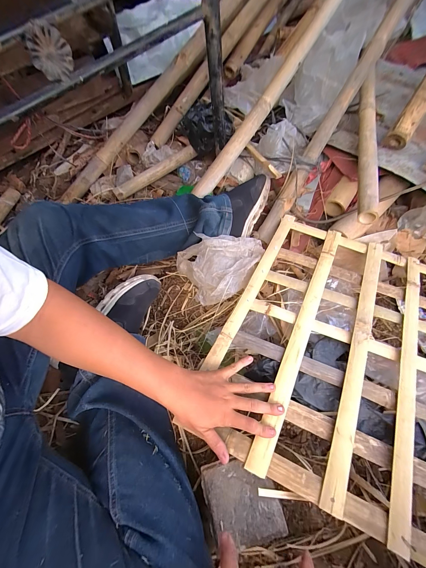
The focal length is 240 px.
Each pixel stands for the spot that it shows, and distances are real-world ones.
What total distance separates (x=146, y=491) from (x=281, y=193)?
26.26 inches

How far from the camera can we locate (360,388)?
39.5 centimetres

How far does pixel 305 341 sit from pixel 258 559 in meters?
0.321

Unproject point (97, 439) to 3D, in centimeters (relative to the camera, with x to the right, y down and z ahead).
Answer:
(-17.9, 24.1, 37.7)

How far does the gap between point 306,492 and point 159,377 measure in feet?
0.813

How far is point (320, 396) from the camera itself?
40.8 cm

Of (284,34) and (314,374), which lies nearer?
(314,374)

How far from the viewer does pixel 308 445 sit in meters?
0.411

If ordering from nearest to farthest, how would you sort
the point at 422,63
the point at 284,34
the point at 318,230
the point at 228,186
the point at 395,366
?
1. the point at 395,366
2. the point at 318,230
3. the point at 228,186
4. the point at 422,63
5. the point at 284,34

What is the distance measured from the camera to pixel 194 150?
0.784 metres

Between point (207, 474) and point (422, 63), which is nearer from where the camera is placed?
point (207, 474)

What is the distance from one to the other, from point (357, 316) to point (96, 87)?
3.457 feet

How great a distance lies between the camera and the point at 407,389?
394 millimetres

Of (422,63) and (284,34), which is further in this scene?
(284,34)

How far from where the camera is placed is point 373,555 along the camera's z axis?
1.102 feet

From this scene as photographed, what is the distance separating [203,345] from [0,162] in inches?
35.61

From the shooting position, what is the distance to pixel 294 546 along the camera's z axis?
345 millimetres

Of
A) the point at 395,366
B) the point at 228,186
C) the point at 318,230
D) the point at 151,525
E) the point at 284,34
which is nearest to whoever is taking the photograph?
the point at 151,525

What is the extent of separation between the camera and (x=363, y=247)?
598 mm

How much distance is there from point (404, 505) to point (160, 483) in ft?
1.039

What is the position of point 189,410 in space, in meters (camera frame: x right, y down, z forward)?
(-0.033, 0.179, 0.344)

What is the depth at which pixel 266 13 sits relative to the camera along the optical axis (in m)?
1.259

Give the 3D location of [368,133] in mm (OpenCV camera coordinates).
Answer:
(426, -414, 668)
